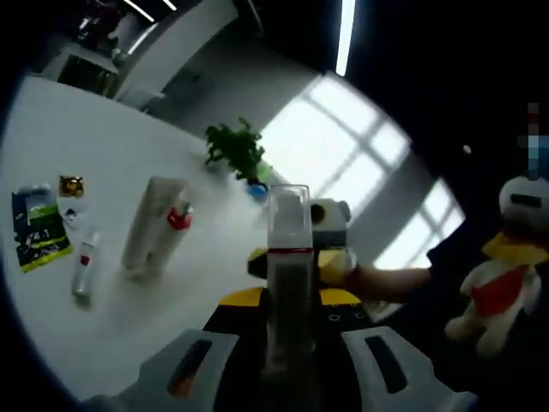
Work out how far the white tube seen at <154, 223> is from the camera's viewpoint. 18.6 cm.
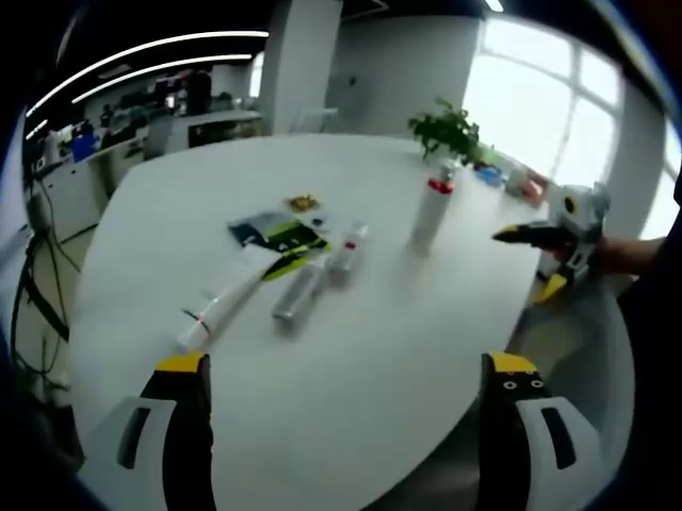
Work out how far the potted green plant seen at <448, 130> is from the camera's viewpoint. 83.0 cm.
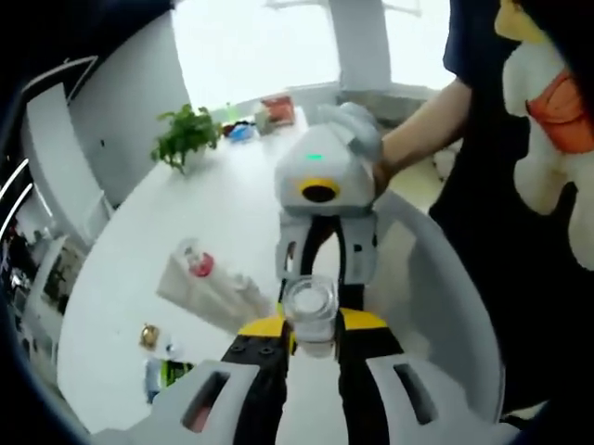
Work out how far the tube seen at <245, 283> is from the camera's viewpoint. 27.7 cm.
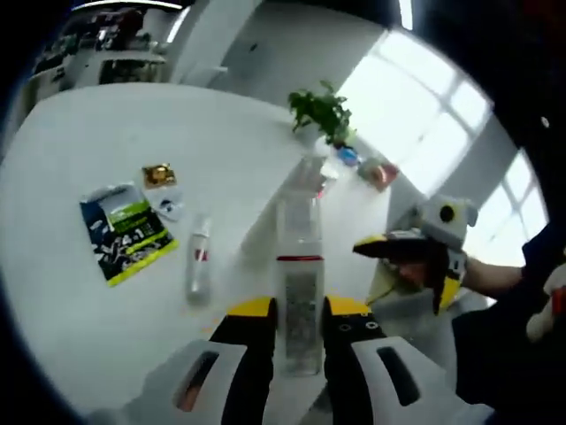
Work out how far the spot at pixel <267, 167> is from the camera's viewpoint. 52.5 cm.
